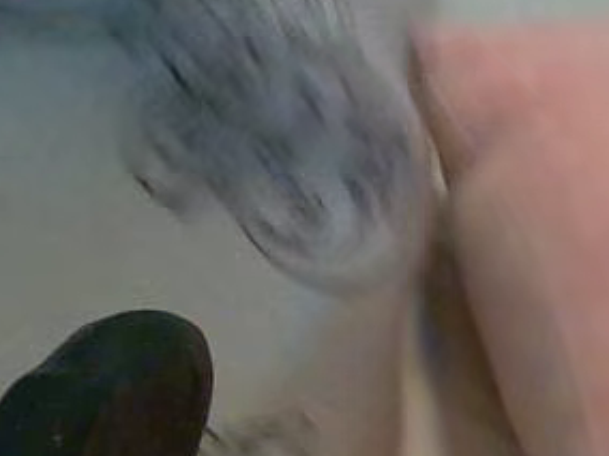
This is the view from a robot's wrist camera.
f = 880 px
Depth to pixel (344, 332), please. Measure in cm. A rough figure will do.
About 25 cm from the camera.
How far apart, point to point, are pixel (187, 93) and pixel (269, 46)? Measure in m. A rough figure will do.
Best guess: 0.04 m.
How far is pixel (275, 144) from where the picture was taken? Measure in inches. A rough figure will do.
9 in, roughly.
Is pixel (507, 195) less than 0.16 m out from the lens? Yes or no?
no
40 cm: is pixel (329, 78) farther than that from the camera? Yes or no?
no
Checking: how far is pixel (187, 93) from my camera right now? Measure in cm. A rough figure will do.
Estimated at 19 cm.
